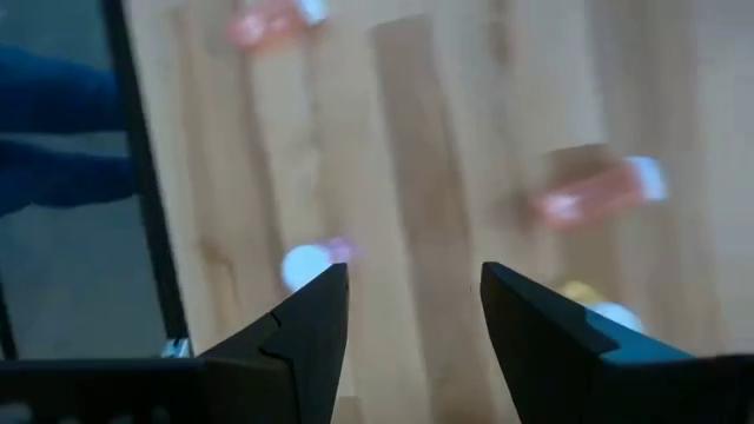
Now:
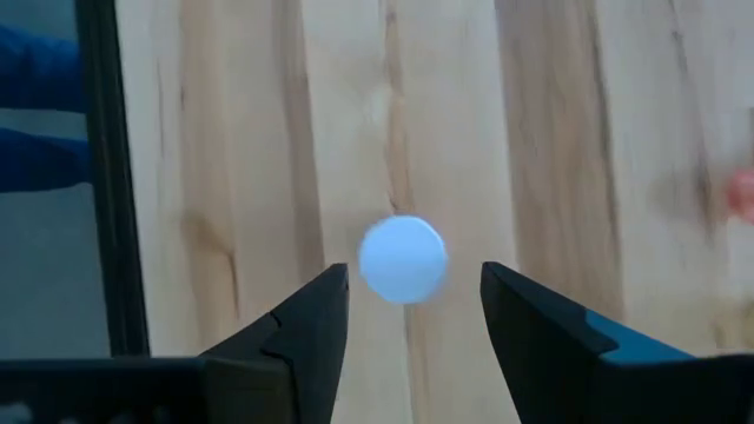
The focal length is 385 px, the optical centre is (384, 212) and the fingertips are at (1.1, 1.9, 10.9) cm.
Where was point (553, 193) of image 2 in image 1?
[426, 213]
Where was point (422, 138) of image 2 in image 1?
[339, 182]
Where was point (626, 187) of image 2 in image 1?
[473, 207]
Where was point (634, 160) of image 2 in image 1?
[477, 189]
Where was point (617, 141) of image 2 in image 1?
[467, 177]
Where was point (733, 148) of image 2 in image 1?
[537, 179]
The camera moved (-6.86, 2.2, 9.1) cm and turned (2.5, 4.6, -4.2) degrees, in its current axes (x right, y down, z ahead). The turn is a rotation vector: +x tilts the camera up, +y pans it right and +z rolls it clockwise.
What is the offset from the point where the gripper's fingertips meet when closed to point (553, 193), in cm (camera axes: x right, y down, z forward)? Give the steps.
In image 1: (426, 213)
Lens distortion: small
Corrected for the turn = (426, 213) rotated by (-2.5, -4.6, 4.2) degrees = (394, 232)
Shift in x = 394 − 553 = -159 px
Pixels from centre = 394 − 384 = 10 px
Depth = (focal length × move right − pixels from centre × move ahead) / shift = (385 × (-6.86) − 10 × 9.1) / (-159) = (-2641.1 − 91) / (-159) = -2732.1 / (-159) = 17.2 cm
Right of the camera = (x − centre x) × depth / focal length = (553 − 384) × 17.2 / 385 = 7.6 cm
Down from the camera = (y − centre y) × depth / focal length = (193 − 212) × 17.2 / 385 = -0.8 cm
Offset = (right, down, depth) − fingertips = (7.6, -0.8, 17.2) − (1.1, 1.9, 10.9) = (6.5, -2.7, 6.3) cm
If I closed now, would that point be between the fingertips? no
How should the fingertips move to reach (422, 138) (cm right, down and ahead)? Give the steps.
In image 1: (339, 182)
Lens distortion: small
Corrected for the turn = (339, 182) rotated by (-2.5, -4.6, 4.2) degrees = (309, 194)
Shift in x = 309 − 422 = -113 px
Pixels from centre = 309 − 384 = -75 px
Depth = (focal length × move right − pixels from centre × move ahead) / shift = (385 × (-6.86) − (-75) × 9.1) / (-113) = (-2641.1 − (-682.5)) / (-113) = -1958.6 / (-113) = 17.3 cm
Right of the camera = (x − centre x) × depth / focal length = (422 − 384) × 17.3 / 385 = 1.7 cm
Down from the camera = (y − centre y) × depth / focal length = (138 − 212) × 17.3 / 385 = -3.3 cm
Offset = (right, down, depth) − fingertips = (1.7, -3.3, 17.3) − (1.1, 1.9, 10.9) = (0.6, -5.2, 6.4) cm
If I closed now, would that point be between the fingertips? no
